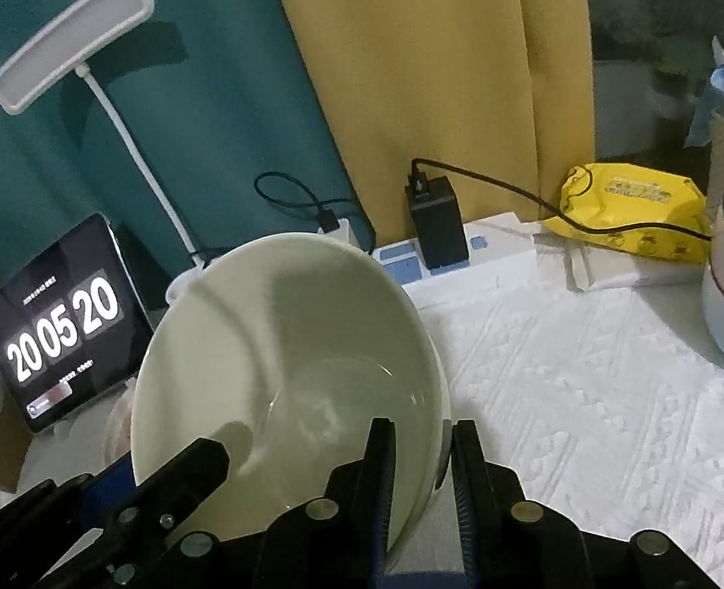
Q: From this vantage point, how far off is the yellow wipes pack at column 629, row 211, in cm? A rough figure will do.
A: 26 cm
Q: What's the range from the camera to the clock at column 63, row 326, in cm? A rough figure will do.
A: 38 cm
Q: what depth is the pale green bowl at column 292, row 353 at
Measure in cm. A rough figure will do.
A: 17 cm
